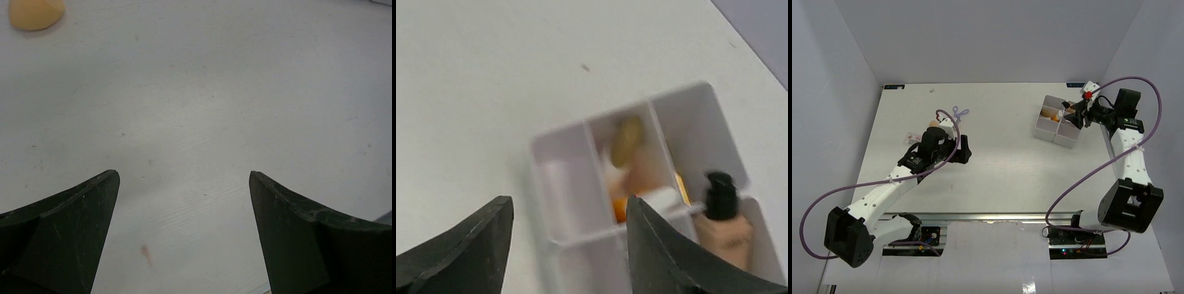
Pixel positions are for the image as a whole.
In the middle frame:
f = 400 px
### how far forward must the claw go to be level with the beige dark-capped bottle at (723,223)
About 0.061 m, forward only.

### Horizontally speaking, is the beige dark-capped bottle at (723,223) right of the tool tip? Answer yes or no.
yes

